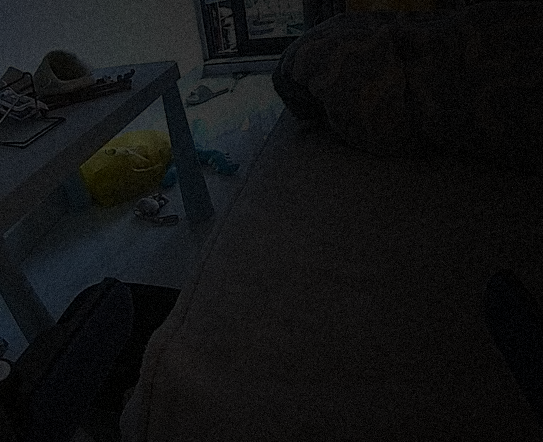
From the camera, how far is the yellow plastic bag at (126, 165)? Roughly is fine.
approx. 1.38 metres
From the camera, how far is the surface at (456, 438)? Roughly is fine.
approx. 0.23 metres
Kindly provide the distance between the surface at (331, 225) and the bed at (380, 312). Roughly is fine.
approx. 0.12 metres
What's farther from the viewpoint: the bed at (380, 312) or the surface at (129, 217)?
the surface at (129, 217)
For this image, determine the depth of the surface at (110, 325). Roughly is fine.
approx. 0.10 metres
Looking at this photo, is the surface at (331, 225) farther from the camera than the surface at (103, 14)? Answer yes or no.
no
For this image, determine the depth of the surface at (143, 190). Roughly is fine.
approx. 1.43 metres
